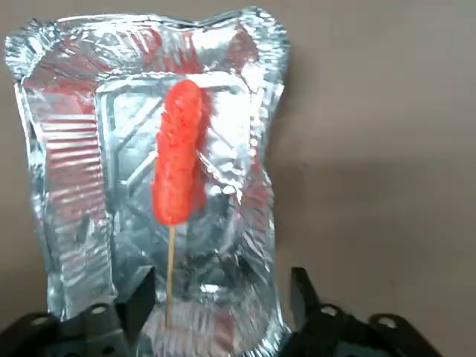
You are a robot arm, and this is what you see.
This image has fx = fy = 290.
How long is the sausage, as best you can tell?
A) 98 millimetres
B) 206 millimetres
A
Any idea how wide the sausage is?
A) 39 millimetres
B) 25 millimetres
B
Tell me how far into the scene the sausage sits, measured from the camera.
A) 314 millimetres
B) 520 millimetres
C) 115 millimetres
D) 190 millimetres
D
In this picture, how far from the camera is the aluminum foil pan?
A) 88 millimetres
B) 190 millimetres
C) 41 millimetres
D) 19 millimetres
B
